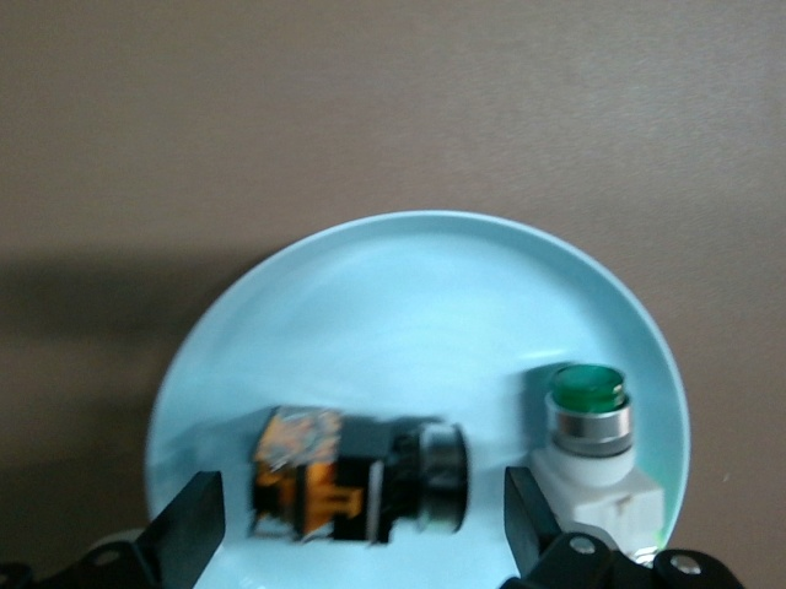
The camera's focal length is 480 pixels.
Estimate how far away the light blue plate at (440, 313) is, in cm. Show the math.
Real size ≈ 17.6 cm
Edge pixels: (157, 400), (684, 400)
Apparent size = 684 - 157 = 527 px
Depth = focal length · real size / apparent size = 480 · 17.6 / 527 = 16.0 cm
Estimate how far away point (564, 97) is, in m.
0.157
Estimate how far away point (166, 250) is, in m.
0.157
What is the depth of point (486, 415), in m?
0.175
